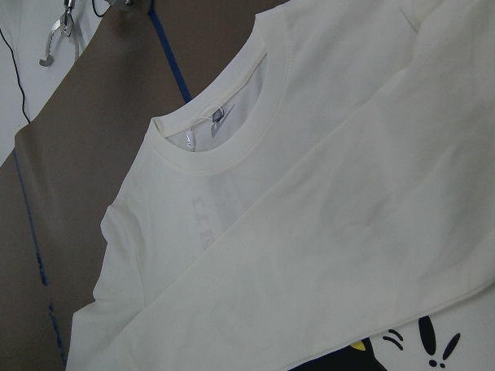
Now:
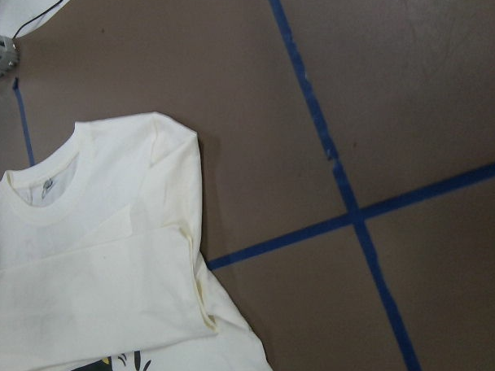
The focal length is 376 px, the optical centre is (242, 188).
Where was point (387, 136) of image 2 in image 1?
out of view
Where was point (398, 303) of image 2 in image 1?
out of view
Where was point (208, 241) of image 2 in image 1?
out of view
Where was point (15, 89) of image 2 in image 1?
[150, 14]
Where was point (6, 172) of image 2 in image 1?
[153, 120]
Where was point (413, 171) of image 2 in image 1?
out of view
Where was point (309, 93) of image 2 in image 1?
out of view
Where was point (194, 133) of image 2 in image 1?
out of view
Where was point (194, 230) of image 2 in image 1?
out of view
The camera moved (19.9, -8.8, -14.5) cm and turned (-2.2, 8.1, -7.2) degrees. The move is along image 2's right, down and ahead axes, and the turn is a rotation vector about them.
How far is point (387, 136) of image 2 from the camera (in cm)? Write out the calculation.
Same point in image 1: out of view, so can't triangulate
Estimated depth ≈ 30.5 cm
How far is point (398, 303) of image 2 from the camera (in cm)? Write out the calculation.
Same point in image 1: out of view, so can't triangulate
Estimated depth ≈ 29.5 cm
